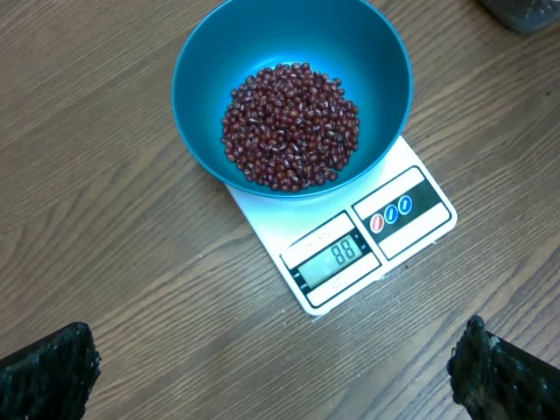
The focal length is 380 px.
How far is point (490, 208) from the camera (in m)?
0.332
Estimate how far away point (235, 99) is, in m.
0.328
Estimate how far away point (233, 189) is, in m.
0.334
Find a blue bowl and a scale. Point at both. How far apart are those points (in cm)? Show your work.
Blue bowl: at (335, 34), depth ≈ 30.4 cm
Scale: at (338, 237), depth ≈ 31.7 cm
Gap in the image plane ≈ 16.4 cm
Depth gap = 31.7 - 30.4 = 1.3 cm
Total distance = √(gap in the image plane² + depth gap²) = √(16.4² + 1.3²) = 16.5 cm
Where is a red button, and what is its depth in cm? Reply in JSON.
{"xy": [377, 221], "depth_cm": 31.9}
